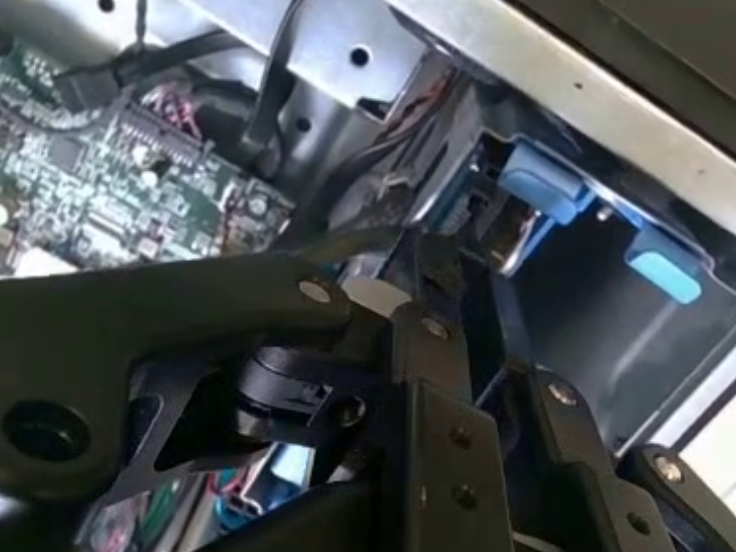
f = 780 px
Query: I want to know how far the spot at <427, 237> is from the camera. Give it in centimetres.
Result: 14.9 cm
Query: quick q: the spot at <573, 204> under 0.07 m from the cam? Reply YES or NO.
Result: NO
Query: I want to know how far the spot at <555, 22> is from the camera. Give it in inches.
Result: 5.2 in
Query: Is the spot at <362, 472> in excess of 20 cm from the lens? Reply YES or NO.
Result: NO
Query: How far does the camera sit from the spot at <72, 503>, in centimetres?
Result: 6.6 cm
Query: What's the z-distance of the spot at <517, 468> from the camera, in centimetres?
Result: 11.0 cm
